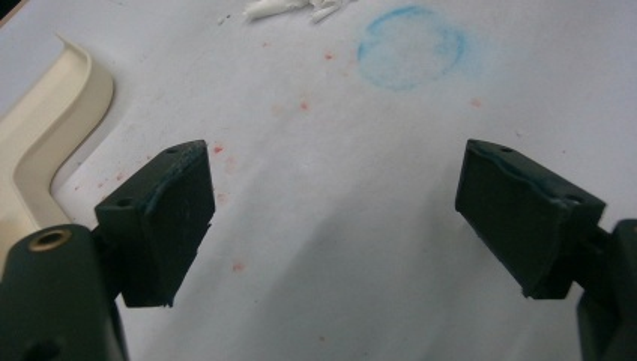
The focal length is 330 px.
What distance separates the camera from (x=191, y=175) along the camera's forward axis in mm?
82

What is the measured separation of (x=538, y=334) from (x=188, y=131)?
0.16 metres

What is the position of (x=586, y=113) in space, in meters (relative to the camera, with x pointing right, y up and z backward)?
(0.091, 0.023, -0.109)

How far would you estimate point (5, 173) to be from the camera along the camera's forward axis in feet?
0.66

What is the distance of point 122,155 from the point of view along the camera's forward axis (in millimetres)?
175

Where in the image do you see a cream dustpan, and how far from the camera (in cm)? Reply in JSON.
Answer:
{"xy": [38, 142], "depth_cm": 17.1}

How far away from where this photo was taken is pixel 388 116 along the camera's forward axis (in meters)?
0.13

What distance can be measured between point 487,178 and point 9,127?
11.60 inches

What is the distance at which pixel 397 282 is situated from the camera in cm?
10.6

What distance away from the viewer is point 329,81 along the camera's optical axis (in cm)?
15.1

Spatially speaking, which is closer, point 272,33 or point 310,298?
point 310,298

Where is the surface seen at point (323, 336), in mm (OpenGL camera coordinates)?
(2, -50, -105)

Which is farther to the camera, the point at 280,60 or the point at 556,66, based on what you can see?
the point at 280,60

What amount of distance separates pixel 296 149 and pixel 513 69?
3.56 inches

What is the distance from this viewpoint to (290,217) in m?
0.13

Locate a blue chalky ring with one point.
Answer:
[409, 47]

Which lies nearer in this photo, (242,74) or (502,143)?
(502,143)

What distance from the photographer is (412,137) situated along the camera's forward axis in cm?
12.6

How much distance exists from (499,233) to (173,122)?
0.16 m
